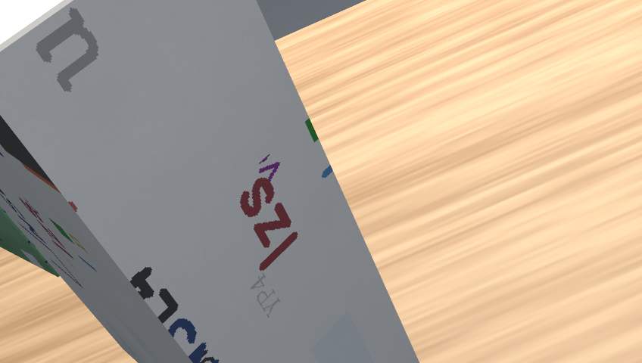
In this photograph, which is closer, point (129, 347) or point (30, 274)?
point (129, 347)

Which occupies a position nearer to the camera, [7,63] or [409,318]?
[7,63]

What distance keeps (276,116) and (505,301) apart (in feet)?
0.524

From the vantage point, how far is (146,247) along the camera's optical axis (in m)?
0.176

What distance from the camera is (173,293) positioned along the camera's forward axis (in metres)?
0.185

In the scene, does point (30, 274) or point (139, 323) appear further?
point (30, 274)

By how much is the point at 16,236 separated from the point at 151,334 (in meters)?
0.215

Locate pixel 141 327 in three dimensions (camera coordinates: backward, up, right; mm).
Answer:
(-228, -43, -53)

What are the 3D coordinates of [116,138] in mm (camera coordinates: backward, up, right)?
(-162, 9, -43)

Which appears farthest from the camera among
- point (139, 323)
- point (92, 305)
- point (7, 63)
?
point (92, 305)

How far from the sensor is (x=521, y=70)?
412 millimetres

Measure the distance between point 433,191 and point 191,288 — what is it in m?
0.200

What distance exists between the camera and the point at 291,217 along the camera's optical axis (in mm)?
204

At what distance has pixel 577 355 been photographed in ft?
0.924

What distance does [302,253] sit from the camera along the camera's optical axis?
0.691ft

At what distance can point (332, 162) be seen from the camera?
0.410 meters

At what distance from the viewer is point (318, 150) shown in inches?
7.99

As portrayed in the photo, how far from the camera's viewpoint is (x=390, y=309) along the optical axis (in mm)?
246

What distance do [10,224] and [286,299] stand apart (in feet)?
0.767

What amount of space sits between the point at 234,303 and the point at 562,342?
0.145 metres

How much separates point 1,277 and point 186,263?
0.294m

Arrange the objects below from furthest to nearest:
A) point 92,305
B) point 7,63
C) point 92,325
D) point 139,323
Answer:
point 92,325
point 92,305
point 139,323
point 7,63

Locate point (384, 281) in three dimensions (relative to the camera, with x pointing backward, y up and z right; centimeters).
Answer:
(-33.8, -4.4, 2.8)
